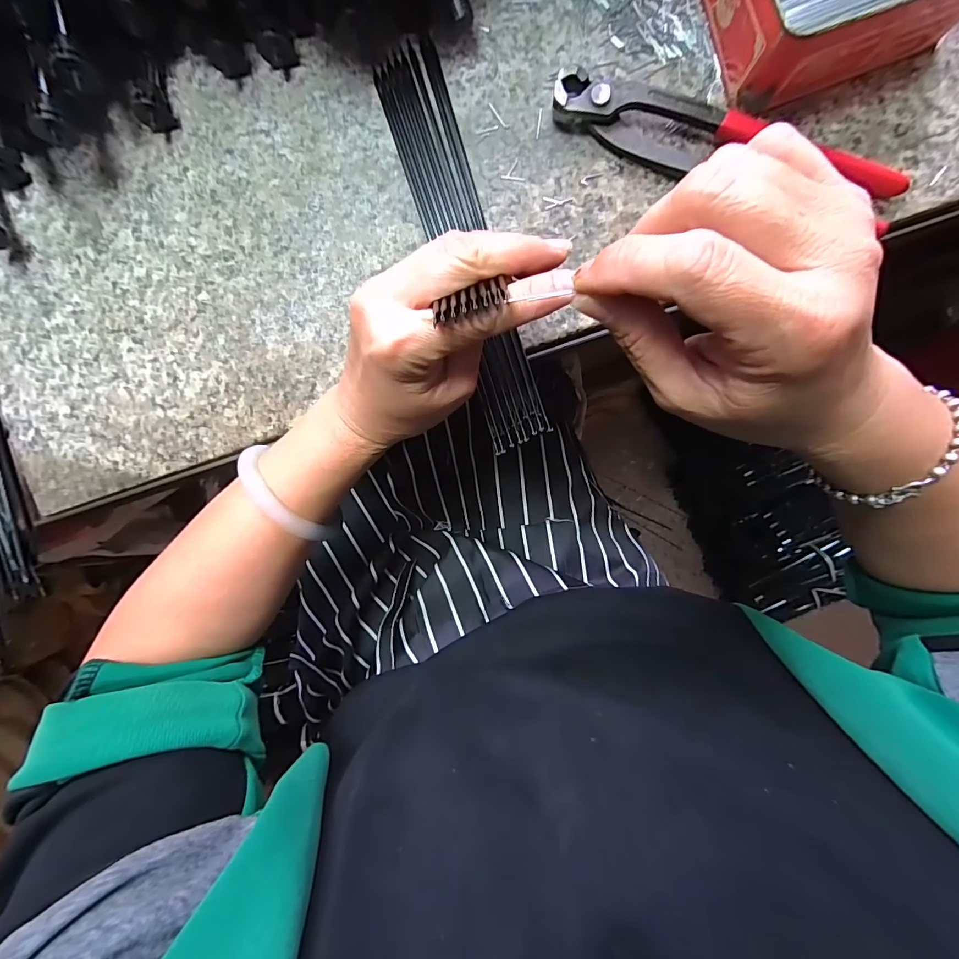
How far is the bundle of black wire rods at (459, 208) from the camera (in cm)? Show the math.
Edges: (398, 47), (527, 442)
Actual span ≈ 25.1 cm
Apparent span = √((527 − 398)² + (442 − 47)²) = 416 px
Focal length ≈ 420 px
Distance from the camera = focal length × actual span / apparent span = 420 × 25.1 / 416 = 25.3 cm
